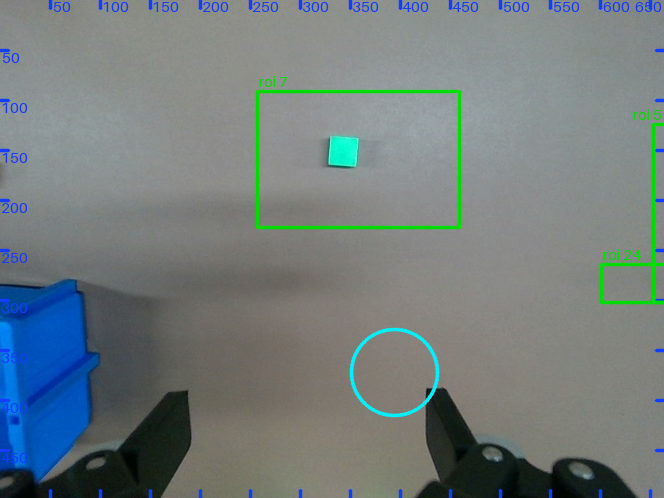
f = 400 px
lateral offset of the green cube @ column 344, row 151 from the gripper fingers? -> 27 millimetres right
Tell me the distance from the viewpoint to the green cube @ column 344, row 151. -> around 494 millimetres
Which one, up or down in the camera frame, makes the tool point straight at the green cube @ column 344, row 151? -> up
